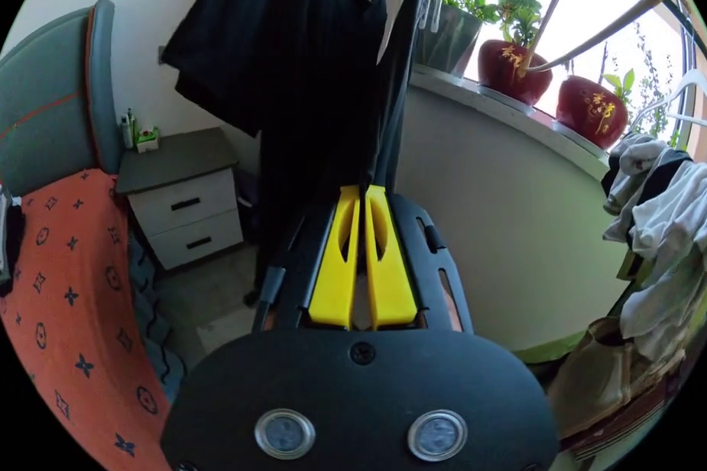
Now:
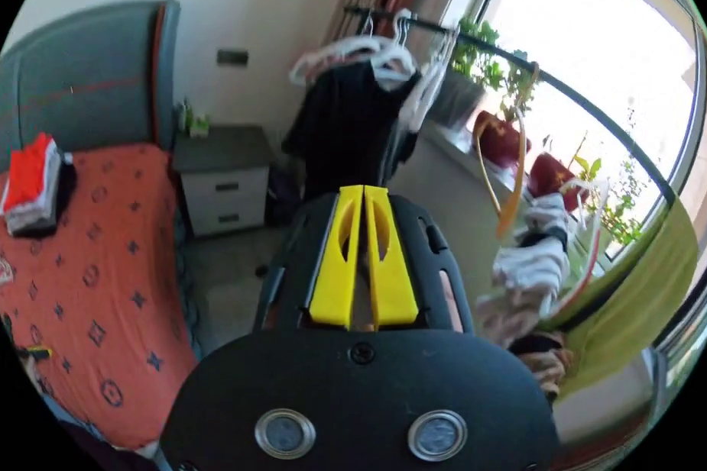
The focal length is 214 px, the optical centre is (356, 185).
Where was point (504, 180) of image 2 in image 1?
[531, 117]
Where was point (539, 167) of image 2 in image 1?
[569, 94]
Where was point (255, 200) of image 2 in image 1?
[225, 215]
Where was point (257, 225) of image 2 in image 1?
[235, 244]
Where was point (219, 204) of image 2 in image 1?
[183, 228]
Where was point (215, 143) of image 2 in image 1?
[166, 152]
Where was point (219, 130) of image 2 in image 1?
[171, 139]
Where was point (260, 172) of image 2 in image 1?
[222, 178]
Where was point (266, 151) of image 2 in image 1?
[228, 153]
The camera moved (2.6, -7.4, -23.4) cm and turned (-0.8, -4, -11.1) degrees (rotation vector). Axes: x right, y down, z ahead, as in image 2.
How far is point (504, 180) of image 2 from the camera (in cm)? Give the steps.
Match in image 1: (531, 117)
Lens distortion: too large to triangulate
Depth by eye ≈ 66.2 cm
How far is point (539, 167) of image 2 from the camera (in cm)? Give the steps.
Match in image 1: (569, 94)
Lens distortion: too large to triangulate
Depth by eye ≈ 57.4 cm
